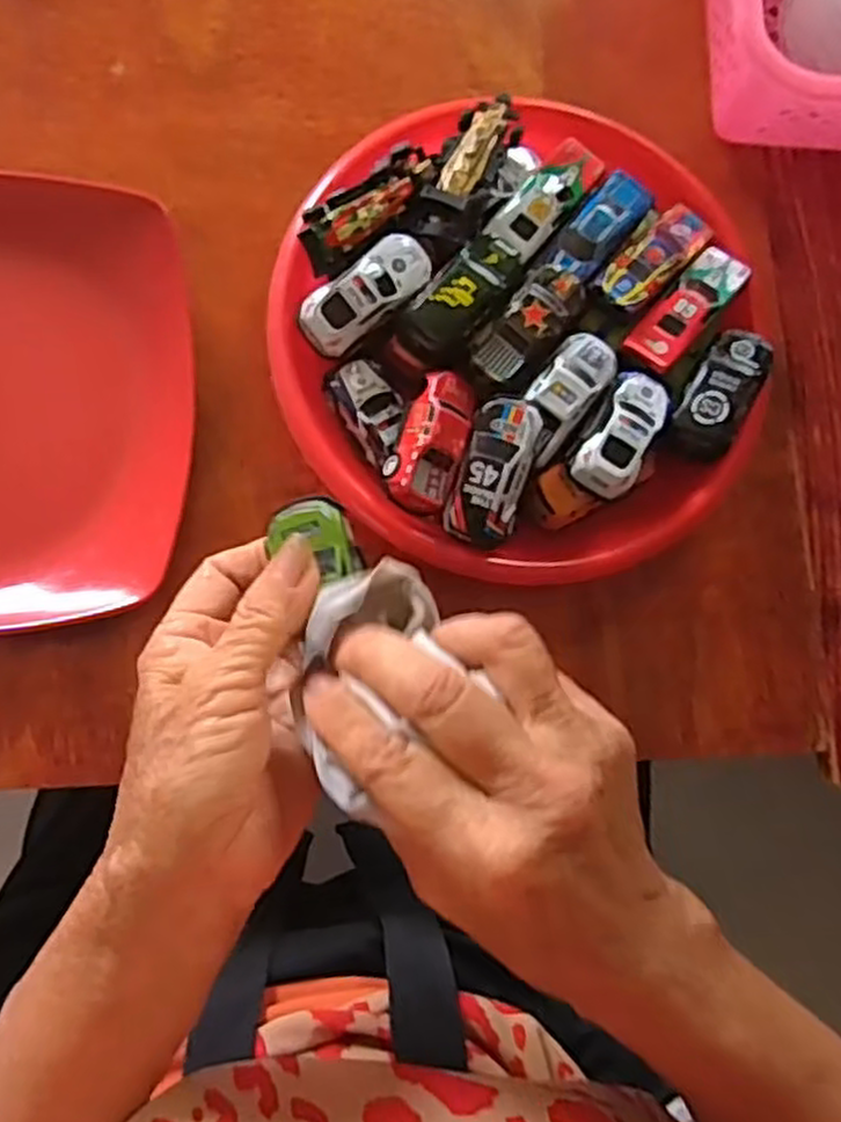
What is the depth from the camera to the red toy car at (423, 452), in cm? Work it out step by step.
Edges: (459, 376), (403, 508)
Actual size parallel to the image plane ~ 6.3 cm
Size in the image = sqrt((459 - 403)**2 + (508 - 376)**2) = 143 px
Focal length ~ 860 px
Distance = focal length * actual size / size in the image = 860 * 6.3 / 143 = 37.9 cm
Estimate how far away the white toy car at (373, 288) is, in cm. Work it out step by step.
Edges: (307, 341), (421, 245)
Actual size parallel to the image plane ~ 6.6 cm
Size in the image = sqrt((421 - 307)**2 + (341 - 245)**2) = 149 px
Distance = focal length * actual size / size in the image = 860 * 6.6 / 149 = 38.1 cm
